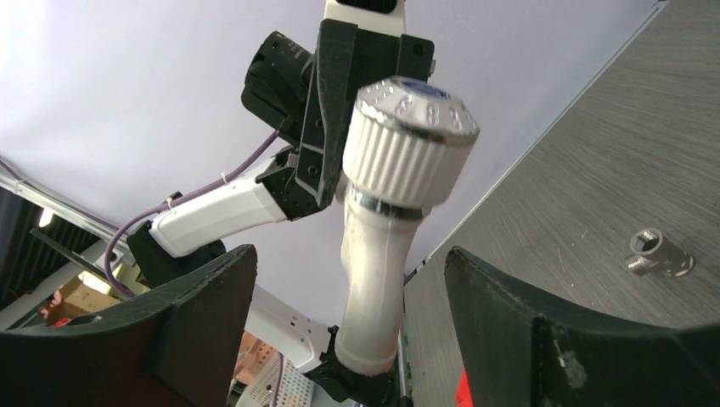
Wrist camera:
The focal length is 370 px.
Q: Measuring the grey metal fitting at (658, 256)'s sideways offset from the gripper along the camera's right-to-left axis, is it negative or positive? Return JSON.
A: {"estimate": "negative"}
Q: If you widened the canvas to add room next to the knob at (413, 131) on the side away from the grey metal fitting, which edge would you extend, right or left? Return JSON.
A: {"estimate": "left"}
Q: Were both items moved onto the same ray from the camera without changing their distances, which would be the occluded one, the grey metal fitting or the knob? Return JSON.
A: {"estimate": "the grey metal fitting"}
